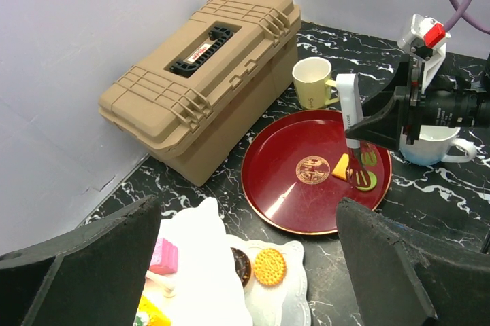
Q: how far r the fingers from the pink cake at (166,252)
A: Around 0.184m.
